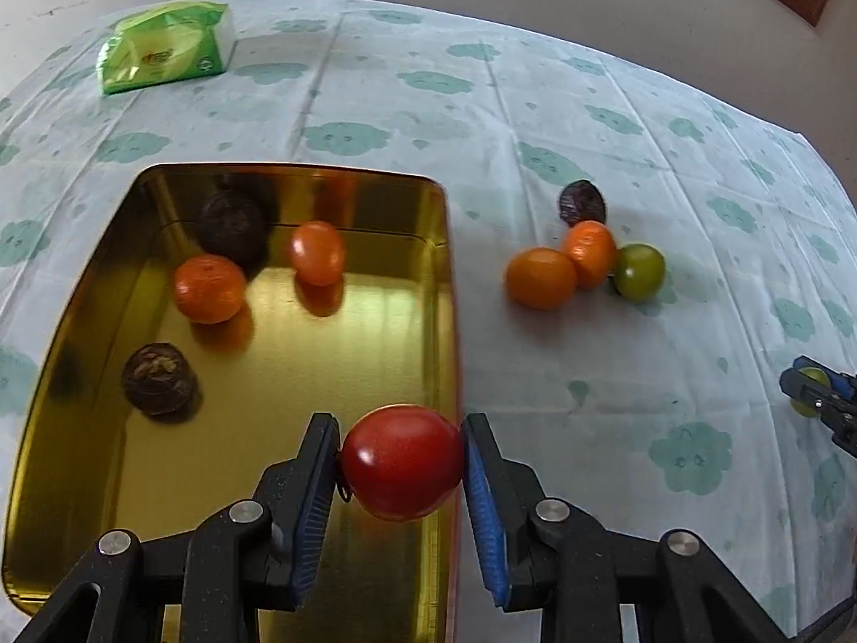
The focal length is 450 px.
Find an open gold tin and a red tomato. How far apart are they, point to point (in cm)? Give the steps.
Open gold tin: at (62, 372), depth ≈ 15.8 cm
Red tomato: at (401, 463), depth ≈ 10.0 cm
Gap across the image ≈ 15.2 cm
Depth gap = 15.8 − 10.0 = 5.8 cm
Straight-line distance = √(gap across the image² + depth gap²) = √(15.2² + 5.8²) = 16.3 cm
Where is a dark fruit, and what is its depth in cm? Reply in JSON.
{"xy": [582, 203], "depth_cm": 27.0}
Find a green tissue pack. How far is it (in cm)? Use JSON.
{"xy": [164, 49], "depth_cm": 32.7}
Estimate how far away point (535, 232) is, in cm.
28.5
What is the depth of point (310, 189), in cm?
23.6
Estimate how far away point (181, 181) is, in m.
0.225
